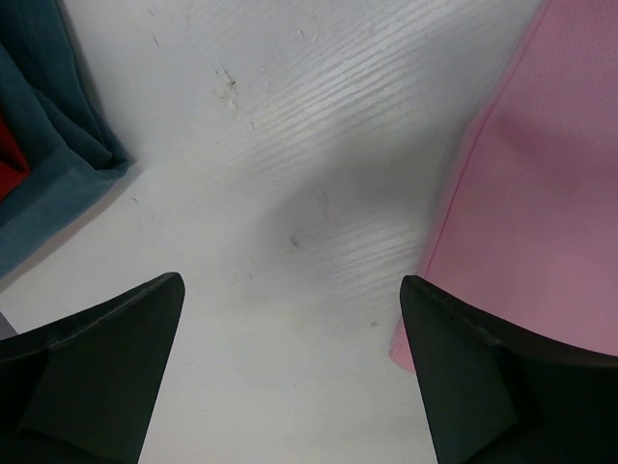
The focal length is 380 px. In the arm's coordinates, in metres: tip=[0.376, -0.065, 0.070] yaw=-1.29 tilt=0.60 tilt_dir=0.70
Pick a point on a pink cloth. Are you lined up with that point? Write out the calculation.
Pink cloth: pixel (522, 246)
Spot straight below the gripper: (322, 237)
Error right in the image ≈ 0.093 m
Error up in the image ≈ 0.006 m, after correcting for the viewing angle (in raw pixels, the point is below the landing spot)
Image right, in the arm's axes = (cos(yaw), sin(yaw)) = (cos(-1.29), sin(-1.29)) = (0.277, -0.961)
Image up, in the arm's axes = (-sin(yaw), cos(yaw)) = (0.961, 0.277)
Move = error right × image right + error up × image up = 0.093 × (0.277, -0.961) + 0.006 × (0.961, 0.277) = (0.032, -0.088) m
Target = tip + move = (0.376, -0.065) + (0.032, -0.088) = (0.408, -0.153) m
Length of the move = √(0.032² + (-0.088)²) = 0.094 m
Lined up (within 0.02 m)? 0.094 ≥ 0.02, so no
